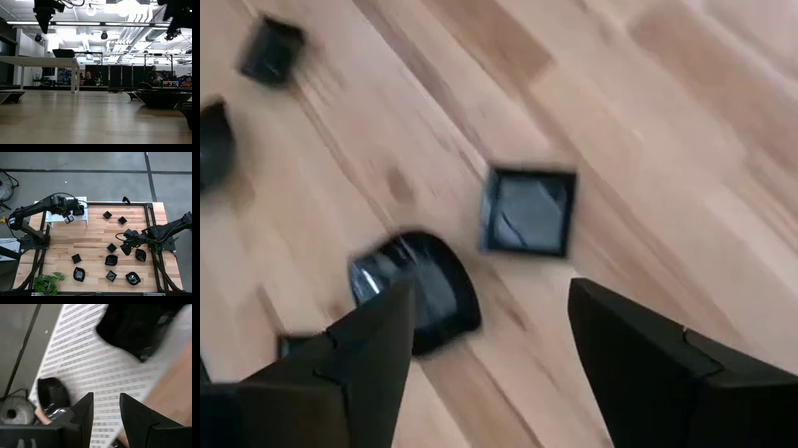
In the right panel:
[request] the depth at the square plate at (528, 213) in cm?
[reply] 27.5cm.
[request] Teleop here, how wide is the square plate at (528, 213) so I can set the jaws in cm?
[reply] 6.0cm.
